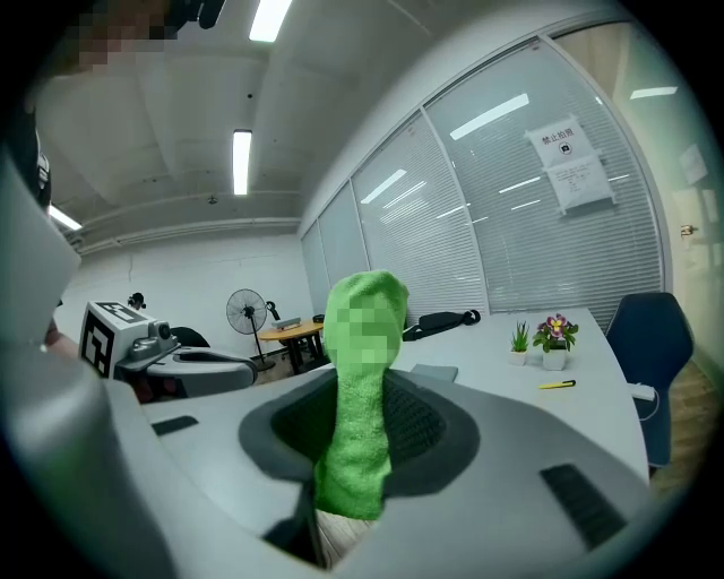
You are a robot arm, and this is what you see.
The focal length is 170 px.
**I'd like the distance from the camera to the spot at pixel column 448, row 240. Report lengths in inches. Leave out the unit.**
42.0

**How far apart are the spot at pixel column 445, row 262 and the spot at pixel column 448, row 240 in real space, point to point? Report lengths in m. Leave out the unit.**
0.159

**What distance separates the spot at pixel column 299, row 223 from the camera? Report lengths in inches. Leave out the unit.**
135.8

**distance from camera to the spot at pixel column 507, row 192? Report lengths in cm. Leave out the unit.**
70.1

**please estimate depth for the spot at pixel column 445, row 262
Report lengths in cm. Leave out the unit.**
111.7

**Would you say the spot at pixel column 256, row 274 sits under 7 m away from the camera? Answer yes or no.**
Yes

